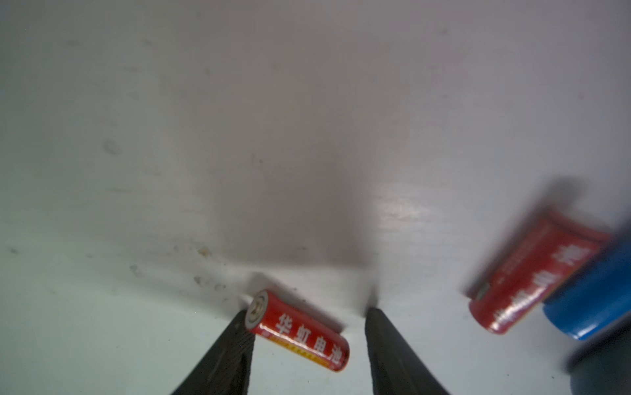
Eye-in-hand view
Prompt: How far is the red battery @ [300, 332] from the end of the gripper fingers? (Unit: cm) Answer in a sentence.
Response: The straight-line distance between the gripper tips and the red battery @ [300, 332] is 1.2cm.

